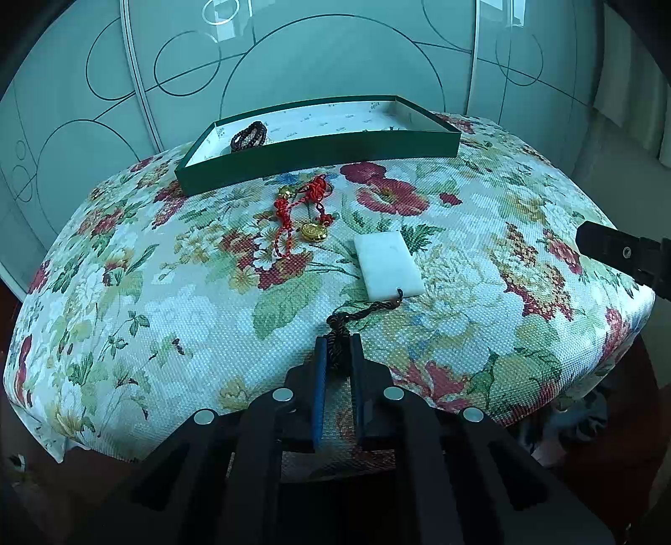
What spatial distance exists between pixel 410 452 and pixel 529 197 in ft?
0.975

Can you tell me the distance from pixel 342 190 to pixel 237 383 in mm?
181

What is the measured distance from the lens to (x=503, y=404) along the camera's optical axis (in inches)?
4.14

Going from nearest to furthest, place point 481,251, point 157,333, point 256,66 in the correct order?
point 157,333, point 481,251, point 256,66

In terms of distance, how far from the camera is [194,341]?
0.446 feet

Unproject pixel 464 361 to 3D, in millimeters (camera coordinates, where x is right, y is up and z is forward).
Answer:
(68, -43, 121)

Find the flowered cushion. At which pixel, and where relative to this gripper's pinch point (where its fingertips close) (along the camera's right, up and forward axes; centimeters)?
[126,294], offset (-17.9, 2.3, 3.2)

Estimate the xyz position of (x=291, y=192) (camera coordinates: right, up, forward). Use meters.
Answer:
(-0.042, 0.079, 0.220)

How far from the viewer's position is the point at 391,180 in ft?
0.769

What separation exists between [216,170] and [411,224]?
0.661 feet

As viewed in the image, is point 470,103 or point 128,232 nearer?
point 128,232

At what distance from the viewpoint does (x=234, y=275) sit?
167 mm

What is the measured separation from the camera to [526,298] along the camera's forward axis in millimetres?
142

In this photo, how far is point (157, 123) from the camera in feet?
1.229

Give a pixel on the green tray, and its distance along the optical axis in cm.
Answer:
[319, 149], 24.0 cm

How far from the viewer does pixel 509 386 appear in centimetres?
10.8

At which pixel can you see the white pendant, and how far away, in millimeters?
[387, 265], 159 millimeters

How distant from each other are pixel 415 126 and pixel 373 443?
417 mm

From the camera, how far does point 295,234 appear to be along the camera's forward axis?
189mm

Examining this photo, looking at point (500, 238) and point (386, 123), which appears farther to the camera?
point (386, 123)
